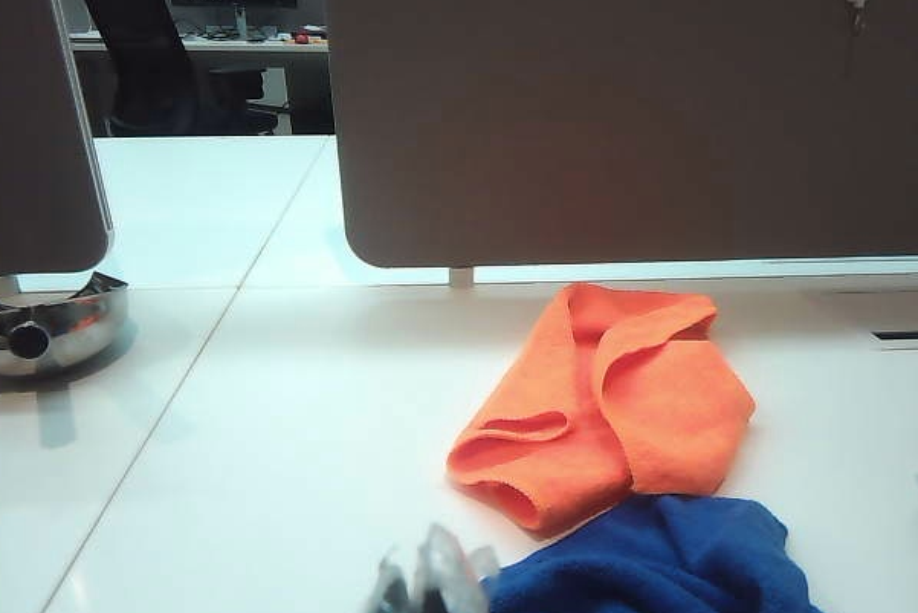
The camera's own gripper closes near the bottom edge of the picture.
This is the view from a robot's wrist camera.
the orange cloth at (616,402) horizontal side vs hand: right
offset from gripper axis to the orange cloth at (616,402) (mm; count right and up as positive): [88, -156]
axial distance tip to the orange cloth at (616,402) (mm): 275
